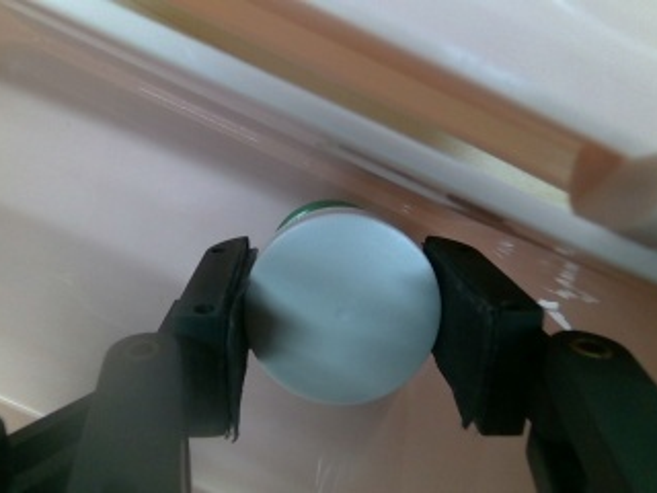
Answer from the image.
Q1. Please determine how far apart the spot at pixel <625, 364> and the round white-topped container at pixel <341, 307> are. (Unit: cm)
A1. 4.5 centimetres

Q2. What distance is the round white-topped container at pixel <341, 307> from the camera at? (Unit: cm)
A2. 8.7 centimetres

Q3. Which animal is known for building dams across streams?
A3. Beavers are known for building dams across streams.

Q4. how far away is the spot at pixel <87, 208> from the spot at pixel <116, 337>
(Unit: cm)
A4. 5.5 centimetres

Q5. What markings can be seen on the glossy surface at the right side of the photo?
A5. Whitish streaks and scuffs

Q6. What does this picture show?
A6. A dark two-fingered gripper is holding an object with a round, pale top over a glossy, light-coloured surface.

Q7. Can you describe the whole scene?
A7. Two dark gripper fingers hold an object with a smooth, round, pale top, and a bit of green shows at its edge. Behind it is a pale, glossy surface with a light-coloured rim running diagonally across the view. The upper part of the photo is blurry, with tan and white areas.

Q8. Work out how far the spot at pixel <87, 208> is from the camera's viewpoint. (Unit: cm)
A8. 17.1 centimetres

